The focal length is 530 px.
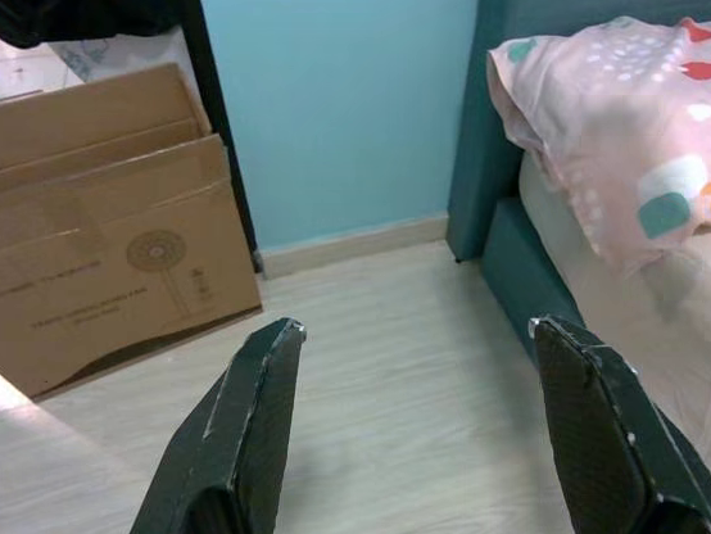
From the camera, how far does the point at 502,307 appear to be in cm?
100.9

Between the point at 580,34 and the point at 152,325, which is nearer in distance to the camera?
the point at 580,34

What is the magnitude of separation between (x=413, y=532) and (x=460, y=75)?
72.4cm

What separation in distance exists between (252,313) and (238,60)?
1.503ft

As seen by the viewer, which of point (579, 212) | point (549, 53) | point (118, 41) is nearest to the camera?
point (579, 212)

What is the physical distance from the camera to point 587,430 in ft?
0.27

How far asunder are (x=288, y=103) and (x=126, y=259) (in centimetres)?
34.3

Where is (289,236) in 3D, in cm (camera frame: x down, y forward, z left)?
(-5.9, 103.7, 12.8)

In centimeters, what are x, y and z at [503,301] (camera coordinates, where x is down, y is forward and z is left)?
(6.6, 99.6, -28.6)

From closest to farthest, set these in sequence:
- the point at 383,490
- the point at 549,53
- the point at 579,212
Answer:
the point at 579,212 < the point at 549,53 < the point at 383,490

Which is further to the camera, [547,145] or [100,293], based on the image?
[100,293]

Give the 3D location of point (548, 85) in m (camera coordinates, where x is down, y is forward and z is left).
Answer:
(-0.227, 0.647, -0.241)

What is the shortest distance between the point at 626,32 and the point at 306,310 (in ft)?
2.28

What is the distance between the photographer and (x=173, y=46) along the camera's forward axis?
3.145ft

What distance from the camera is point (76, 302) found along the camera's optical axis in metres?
0.81

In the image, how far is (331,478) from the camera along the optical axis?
811 millimetres

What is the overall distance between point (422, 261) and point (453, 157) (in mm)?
238

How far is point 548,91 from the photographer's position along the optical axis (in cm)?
64.4

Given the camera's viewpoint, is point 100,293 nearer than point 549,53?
No

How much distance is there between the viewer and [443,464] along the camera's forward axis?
821 millimetres

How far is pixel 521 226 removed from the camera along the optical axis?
88.1cm

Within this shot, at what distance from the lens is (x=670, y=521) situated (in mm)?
64

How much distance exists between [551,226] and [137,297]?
2.158ft
